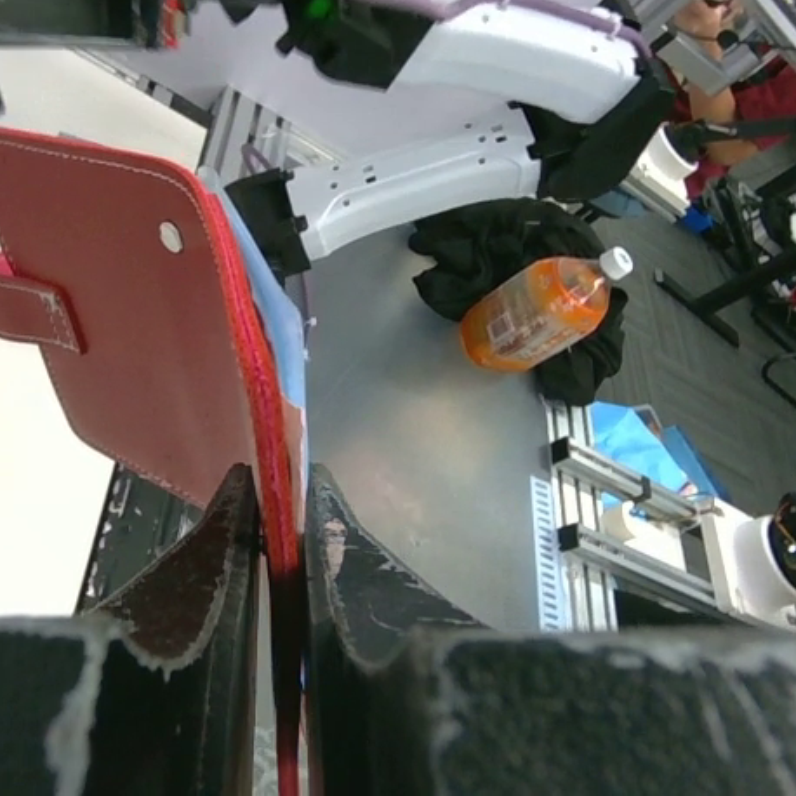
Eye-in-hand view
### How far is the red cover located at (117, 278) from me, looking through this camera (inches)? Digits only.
6.7

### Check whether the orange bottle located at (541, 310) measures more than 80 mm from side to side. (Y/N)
Y

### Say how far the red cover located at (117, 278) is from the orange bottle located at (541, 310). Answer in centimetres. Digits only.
71.7

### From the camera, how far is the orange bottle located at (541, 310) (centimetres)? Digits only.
81.3

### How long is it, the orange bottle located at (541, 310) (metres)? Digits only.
0.202

